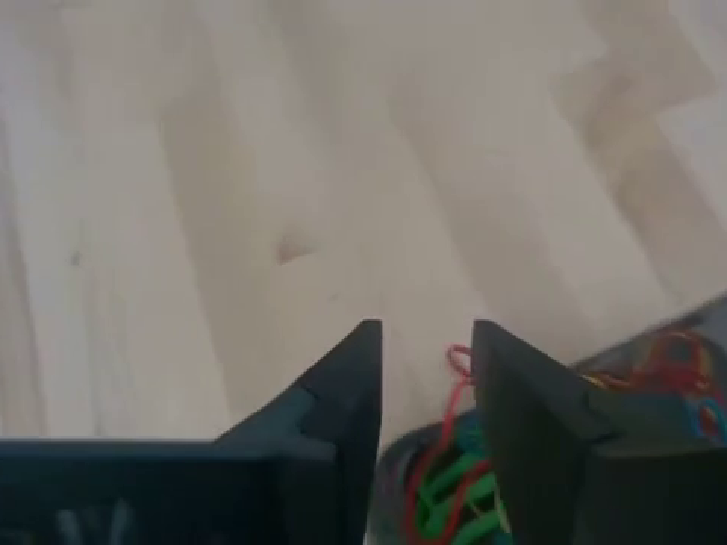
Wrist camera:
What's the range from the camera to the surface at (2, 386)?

~26.8 cm

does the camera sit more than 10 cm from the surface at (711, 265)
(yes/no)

Yes

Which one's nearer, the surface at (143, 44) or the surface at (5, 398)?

The surface at (5, 398)

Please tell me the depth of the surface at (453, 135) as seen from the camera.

~29.0 cm

